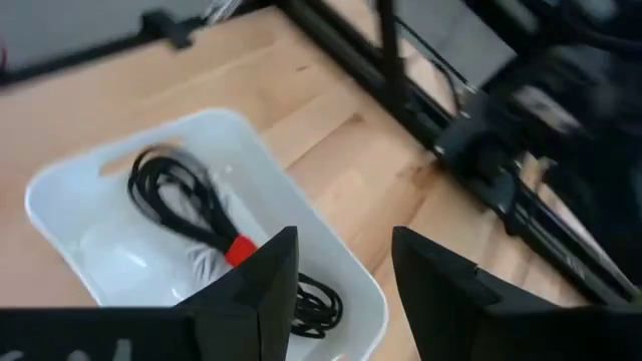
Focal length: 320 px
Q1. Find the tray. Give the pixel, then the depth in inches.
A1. column 59, row 191, 9 in

